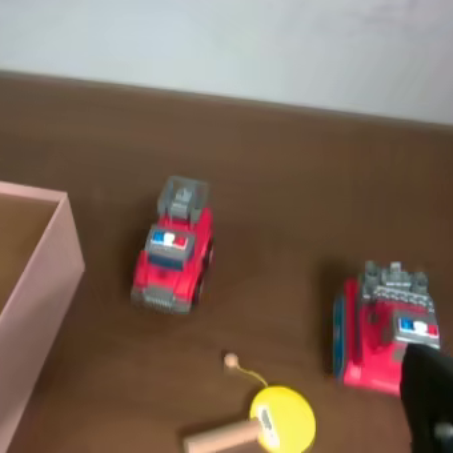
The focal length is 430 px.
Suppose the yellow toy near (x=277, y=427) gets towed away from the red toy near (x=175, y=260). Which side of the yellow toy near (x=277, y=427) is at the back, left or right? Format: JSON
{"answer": "left"}

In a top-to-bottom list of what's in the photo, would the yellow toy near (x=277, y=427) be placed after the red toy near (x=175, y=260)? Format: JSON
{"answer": "yes"}

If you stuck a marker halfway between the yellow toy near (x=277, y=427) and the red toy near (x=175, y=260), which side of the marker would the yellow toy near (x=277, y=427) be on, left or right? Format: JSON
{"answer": "right"}

